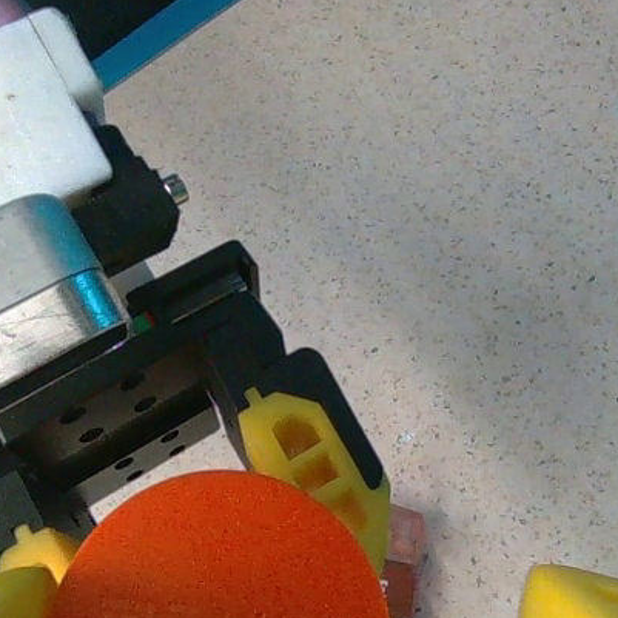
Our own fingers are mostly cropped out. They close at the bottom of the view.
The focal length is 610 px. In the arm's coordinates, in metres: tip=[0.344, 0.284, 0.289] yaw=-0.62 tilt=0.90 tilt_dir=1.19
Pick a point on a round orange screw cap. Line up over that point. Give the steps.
Round orange screw cap: pixel (219, 606)
Going straight down, the gripper lands at: (288, 597)
Gap right in the picture ≈ -0.005 m
Gap up in the picture ≈ -0.001 m
Picture right, in the arm's axes = (cos(yaw), sin(yaw)) = (cos(-0.62), sin(-0.62)) = (0.814, -0.581)
Picture up, in the arm's axes = (-sin(yaw), cos(yaw)) = (0.581, 0.814)
Move = gap right * picture right + gap up * picture up = -0.005 * (0.814, -0.581) + (-0.001) * (0.581, 0.814) = (-0.005, 0.002) m
Goal = tip + move = (0.344, 0.284) + (-0.005, 0.002) = (0.339, 0.286) m
Length of the move = sqrt((-0.005)^2 + 0.002^2) = 0.005 m
Lined up before moving (within 0.02 m)? 0.005 < 0.02, so yes
